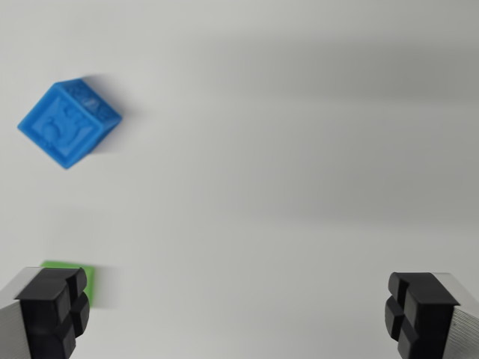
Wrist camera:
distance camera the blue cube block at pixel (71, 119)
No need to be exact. 326 mm.
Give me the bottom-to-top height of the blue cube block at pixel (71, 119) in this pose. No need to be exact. 52 mm.
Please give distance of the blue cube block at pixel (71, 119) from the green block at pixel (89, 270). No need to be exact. 182 mm.
